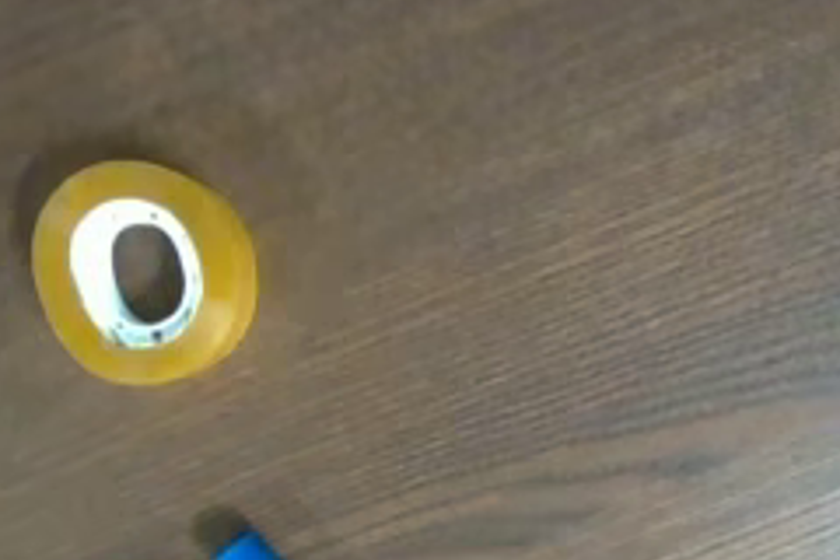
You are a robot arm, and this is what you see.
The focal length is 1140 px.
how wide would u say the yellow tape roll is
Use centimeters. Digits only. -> 5.5
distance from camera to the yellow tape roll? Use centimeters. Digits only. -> 28.7
